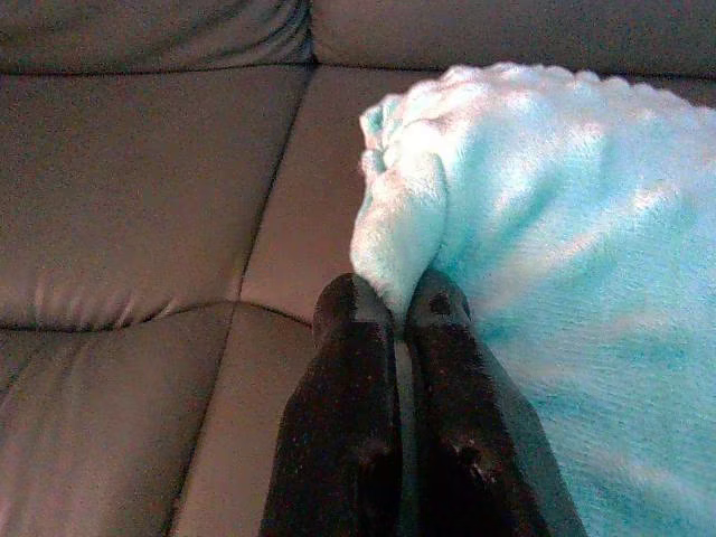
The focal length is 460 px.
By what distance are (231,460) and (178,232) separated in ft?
0.591

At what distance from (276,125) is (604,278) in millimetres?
367

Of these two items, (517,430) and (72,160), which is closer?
(517,430)

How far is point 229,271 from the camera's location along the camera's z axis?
0.339 meters

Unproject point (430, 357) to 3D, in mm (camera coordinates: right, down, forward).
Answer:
(10, 13, 69)

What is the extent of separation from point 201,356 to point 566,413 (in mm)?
264

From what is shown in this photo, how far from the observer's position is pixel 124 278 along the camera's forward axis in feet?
1.101

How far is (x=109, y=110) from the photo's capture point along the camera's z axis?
42.7 centimetres

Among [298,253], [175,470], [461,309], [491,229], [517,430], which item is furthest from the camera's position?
[298,253]

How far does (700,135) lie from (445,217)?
0.244 feet

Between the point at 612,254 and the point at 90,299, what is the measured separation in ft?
1.138

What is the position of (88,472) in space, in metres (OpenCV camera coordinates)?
(-0.163, 0.121, 0.267)

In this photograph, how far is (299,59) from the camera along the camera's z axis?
459 millimetres

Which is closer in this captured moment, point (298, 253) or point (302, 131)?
point (298, 253)

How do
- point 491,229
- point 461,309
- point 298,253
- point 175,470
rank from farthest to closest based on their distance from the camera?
point 298,253 > point 175,470 > point 491,229 > point 461,309

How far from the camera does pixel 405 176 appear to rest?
0.332ft

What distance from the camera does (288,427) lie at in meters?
0.065

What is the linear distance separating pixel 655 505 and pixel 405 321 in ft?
0.173

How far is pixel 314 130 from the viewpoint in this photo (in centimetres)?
41.1

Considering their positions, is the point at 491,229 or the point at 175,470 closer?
the point at 491,229

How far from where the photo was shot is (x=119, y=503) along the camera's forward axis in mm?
258

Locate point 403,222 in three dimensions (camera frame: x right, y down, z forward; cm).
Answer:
(0.8, -1.0, 9.2)

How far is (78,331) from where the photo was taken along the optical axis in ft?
1.083
